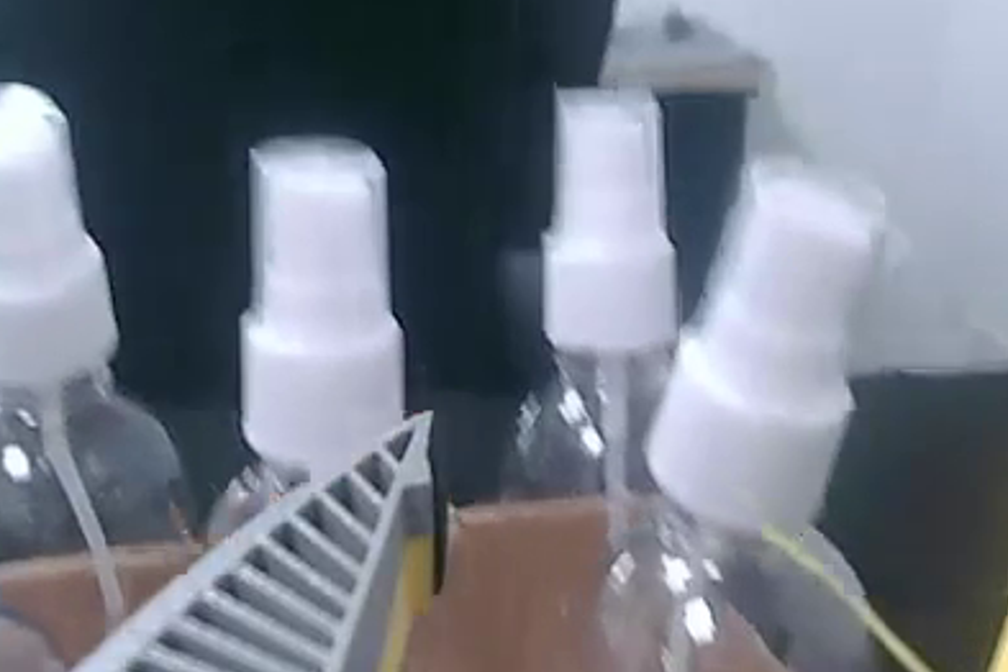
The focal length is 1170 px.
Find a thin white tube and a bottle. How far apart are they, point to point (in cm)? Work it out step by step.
Thin white tube: pixel (52, 411), depth ~ 20.2 cm
Bottle: pixel (321, 329), depth ~ 16.5 cm
Gap in the image plane ~ 5.6 cm
Depth gap = 20.2 - 16.5 = 3.7 cm
Straight-line distance = sqrt(gap in the image plane**2 + depth gap**2) = sqrt(5.6**2 + 3.7**2) = 6.7 cm
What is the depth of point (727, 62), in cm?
166.5
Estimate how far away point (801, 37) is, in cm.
173.5
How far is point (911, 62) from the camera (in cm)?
165.3
